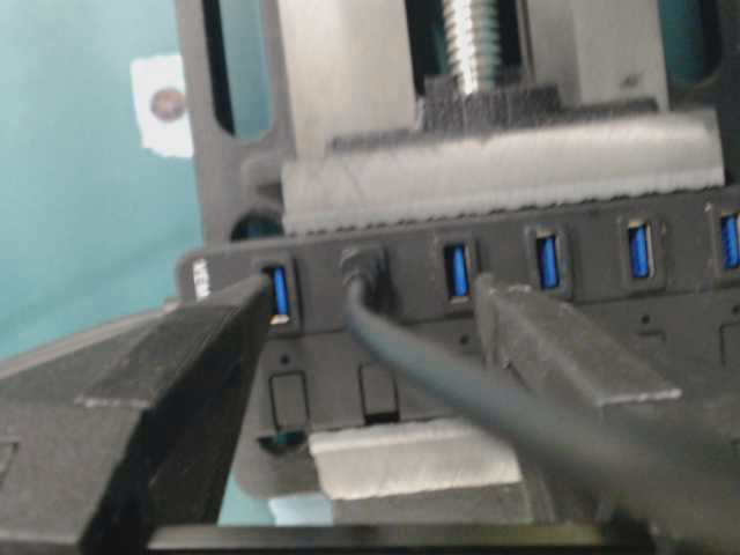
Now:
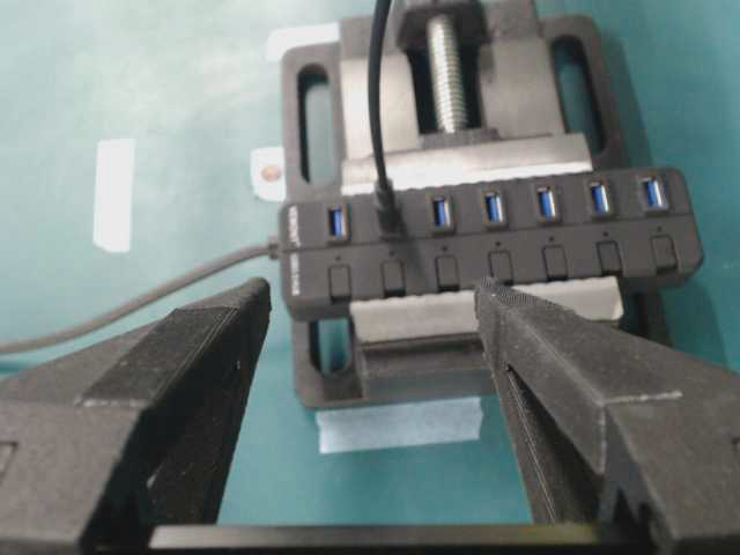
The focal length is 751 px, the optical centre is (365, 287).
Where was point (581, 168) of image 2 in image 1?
[704, 180]
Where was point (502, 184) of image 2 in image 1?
[566, 214]
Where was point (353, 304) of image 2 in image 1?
[314, 440]
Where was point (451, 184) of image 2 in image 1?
[476, 211]
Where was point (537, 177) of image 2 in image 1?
[626, 199]
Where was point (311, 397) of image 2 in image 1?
[262, 487]
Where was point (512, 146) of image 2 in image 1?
[585, 133]
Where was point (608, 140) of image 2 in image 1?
[725, 54]
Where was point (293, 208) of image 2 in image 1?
[199, 265]
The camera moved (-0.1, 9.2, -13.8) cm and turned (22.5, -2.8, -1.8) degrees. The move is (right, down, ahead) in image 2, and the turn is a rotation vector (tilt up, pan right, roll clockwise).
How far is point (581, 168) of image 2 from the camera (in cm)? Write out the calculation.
Same point in image 1: (704, 180)
Lens distortion: small
Without the rotation = (704, 180) rotated by (-22.5, 2.8, 1.8) degrees = (757, 493)
Disparity in y = 493 - 168 = 325 px
Pixels from centre = 493 - 287 = 206 px
Depth = (focal length * move down - pixels from centre * move ahead) / disparity = (751 * 9.2 - 206 * (-13.8)) / 325 = (6909.2 - (-2842.8)) / 325 = 9752 / 325 = 30.0 cm
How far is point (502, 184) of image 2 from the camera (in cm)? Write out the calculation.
Same point in image 1: (566, 214)
Lens distortion: small
Without the rotation = (566, 214) rotated by (-22.5, 2.8, 1.8) degrees = (613, 525)
Disparity in y = 525 - 184 = 341 px
Pixels from centre = 525 - 287 = 238 px
Depth = (focal length * move down - pixels from centre * move ahead) / disparity = (751 * 9.2 - 238 * (-13.8)) / 341 = (6909.2 - (-3284.4)) / 341 = 10193.6 / 341 = 29.9 cm
